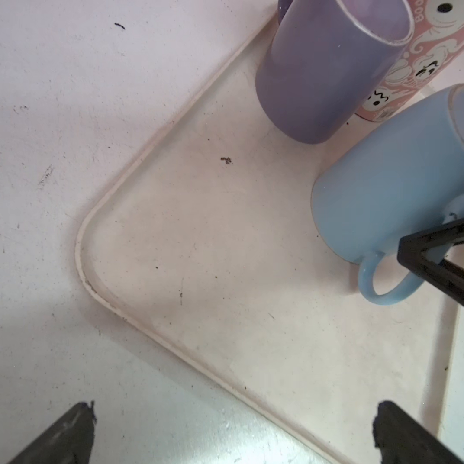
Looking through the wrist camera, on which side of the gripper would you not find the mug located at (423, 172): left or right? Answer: Left
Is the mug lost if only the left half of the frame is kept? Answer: Yes
